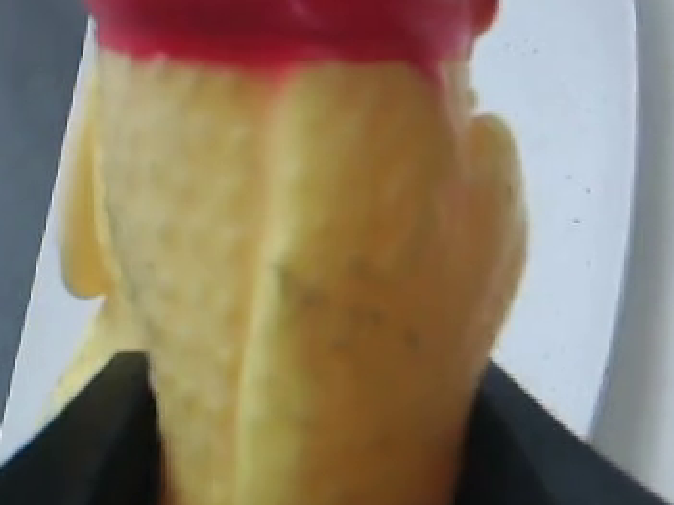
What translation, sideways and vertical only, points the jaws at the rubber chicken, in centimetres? 0.1 centimetres left, 4.0 centimetres up
